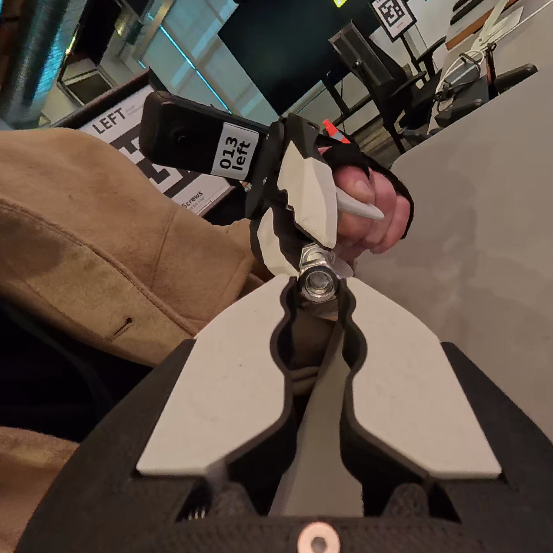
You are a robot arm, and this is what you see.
### Which one is deeper in the image, the tan coat seen at 60,245 or the silver nut seen at 317,282?
The tan coat

### the depth at the surface at 281,65?
About 381.1 centimeters

### In this photo, does the surface at 144,436 lie less than 6 centimeters from the point the shot was taken from?
No

